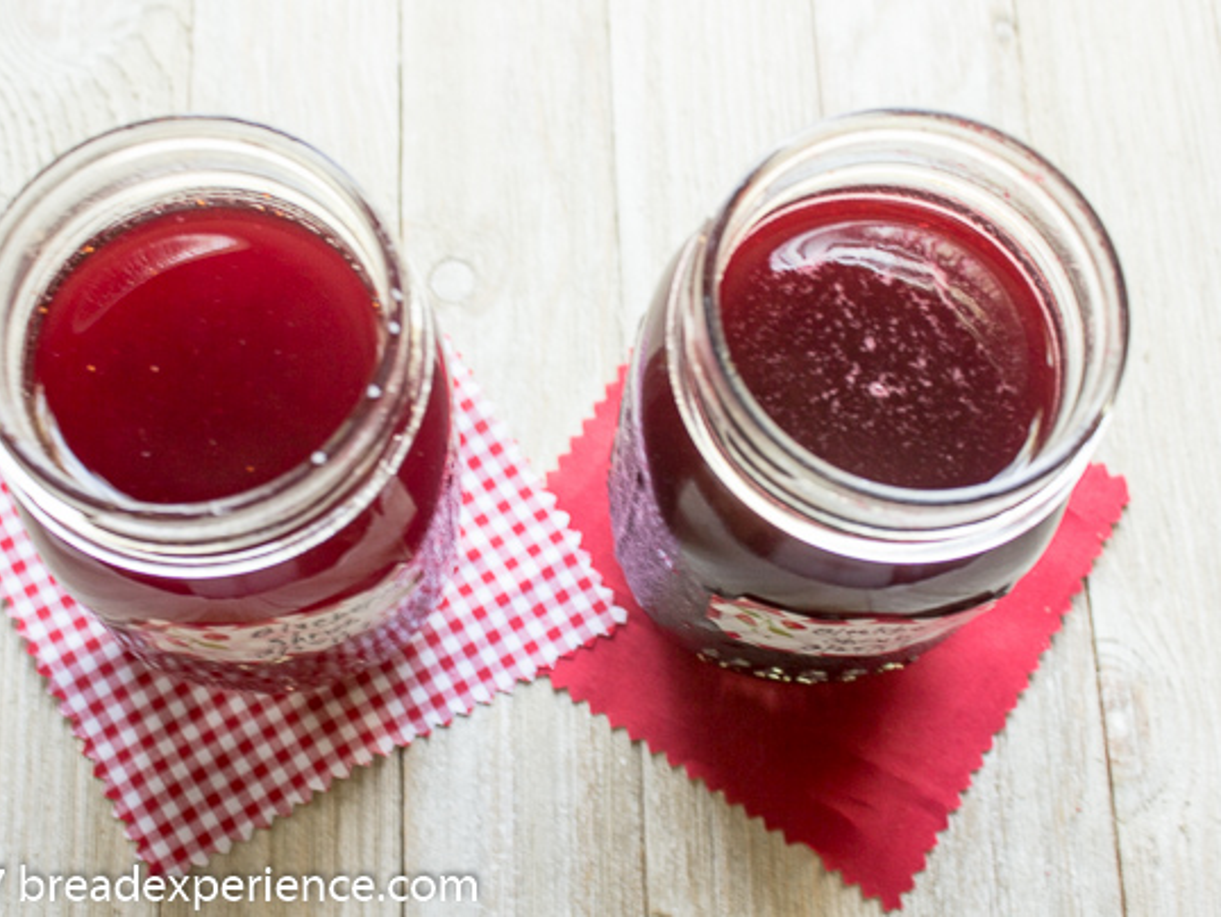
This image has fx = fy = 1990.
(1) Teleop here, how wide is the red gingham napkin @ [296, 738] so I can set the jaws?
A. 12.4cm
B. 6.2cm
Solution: A
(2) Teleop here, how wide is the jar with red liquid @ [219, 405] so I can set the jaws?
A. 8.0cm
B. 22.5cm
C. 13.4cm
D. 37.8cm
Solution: A
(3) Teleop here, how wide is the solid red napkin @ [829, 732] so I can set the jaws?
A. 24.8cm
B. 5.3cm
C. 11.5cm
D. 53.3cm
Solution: C
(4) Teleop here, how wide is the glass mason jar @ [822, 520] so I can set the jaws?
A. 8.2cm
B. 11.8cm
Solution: A
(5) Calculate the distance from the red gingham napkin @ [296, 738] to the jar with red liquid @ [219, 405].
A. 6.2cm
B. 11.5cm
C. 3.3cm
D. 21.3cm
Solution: B
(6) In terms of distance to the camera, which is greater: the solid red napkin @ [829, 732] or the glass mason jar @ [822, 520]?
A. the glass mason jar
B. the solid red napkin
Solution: B
